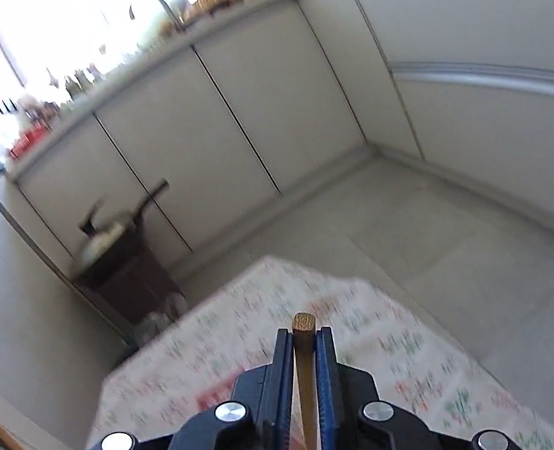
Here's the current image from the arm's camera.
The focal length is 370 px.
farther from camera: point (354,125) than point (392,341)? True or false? True
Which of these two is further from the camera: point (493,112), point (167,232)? Point (167,232)
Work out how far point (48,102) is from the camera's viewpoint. About 1531 mm
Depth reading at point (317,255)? About 1133 mm
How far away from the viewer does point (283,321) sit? About 538 mm
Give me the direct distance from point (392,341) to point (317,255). About 717 mm
